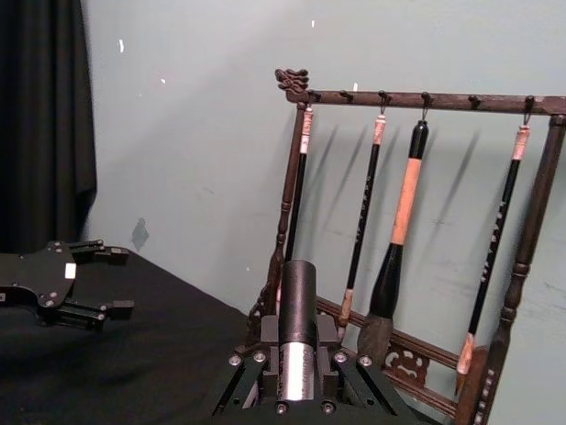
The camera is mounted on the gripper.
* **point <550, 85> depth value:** 327 millimetres
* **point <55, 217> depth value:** 891 millimetres
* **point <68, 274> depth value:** 331 millimetres
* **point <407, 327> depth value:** 416 millimetres
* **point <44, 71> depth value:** 822 millimetres
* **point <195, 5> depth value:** 639 millimetres
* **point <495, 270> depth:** 358 millimetres
